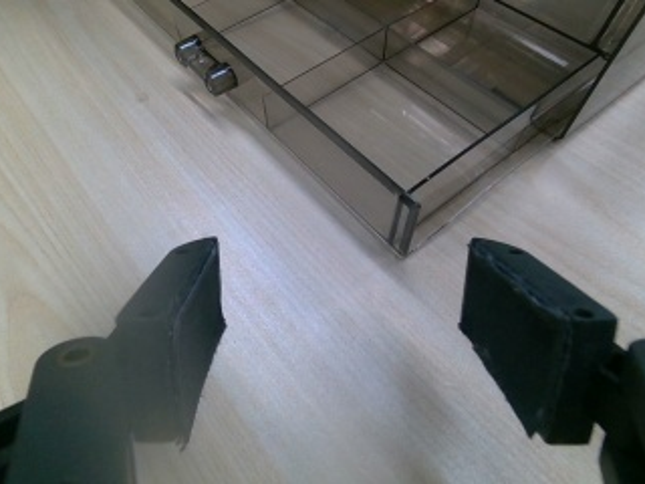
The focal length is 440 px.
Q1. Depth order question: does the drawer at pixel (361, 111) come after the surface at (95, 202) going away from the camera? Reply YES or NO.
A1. YES.

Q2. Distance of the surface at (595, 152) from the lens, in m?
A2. I'd estimate 0.177 meters.

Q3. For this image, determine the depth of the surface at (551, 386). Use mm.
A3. That's 72 millimeters.

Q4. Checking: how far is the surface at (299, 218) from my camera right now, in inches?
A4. 6.2 inches or so.

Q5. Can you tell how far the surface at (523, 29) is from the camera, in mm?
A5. 170 millimeters, roughly.

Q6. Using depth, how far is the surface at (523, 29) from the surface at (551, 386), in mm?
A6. Around 149 millimeters, point to point.

